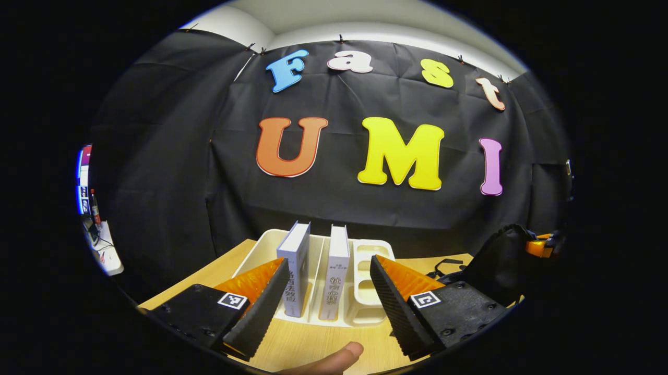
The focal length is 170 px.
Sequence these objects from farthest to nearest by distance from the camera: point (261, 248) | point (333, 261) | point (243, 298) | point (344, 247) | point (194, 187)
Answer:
point (194, 187) > point (261, 248) > point (344, 247) > point (333, 261) > point (243, 298)

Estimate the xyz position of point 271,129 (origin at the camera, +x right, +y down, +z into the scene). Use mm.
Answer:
(-257, -284, 615)

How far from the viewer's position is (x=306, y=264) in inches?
12.86

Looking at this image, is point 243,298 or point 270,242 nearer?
point 243,298

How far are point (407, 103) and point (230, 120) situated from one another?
0.794 metres

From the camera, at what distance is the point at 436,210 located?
54.0 centimetres

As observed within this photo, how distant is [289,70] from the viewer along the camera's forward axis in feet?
1.981

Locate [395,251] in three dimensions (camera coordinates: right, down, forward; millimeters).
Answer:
(255, 285, 589)

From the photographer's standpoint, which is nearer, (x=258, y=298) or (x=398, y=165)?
(x=258, y=298)

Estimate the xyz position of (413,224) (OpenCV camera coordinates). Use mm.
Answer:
(305, 150, 558)

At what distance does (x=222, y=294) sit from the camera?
0.061 metres

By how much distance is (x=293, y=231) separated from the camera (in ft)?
1.005

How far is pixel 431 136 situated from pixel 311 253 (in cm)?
62.5

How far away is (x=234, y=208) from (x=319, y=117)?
0.579 m

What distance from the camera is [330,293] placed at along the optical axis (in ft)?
0.792

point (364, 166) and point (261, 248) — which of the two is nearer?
point (261, 248)

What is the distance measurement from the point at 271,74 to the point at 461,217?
1.167m

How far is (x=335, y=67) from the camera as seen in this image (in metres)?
0.576

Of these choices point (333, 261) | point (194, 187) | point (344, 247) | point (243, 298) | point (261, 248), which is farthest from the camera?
point (194, 187)

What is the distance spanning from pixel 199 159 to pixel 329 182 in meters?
0.599

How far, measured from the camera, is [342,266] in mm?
229

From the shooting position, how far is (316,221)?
60.3 cm

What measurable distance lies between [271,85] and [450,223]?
3.490 ft
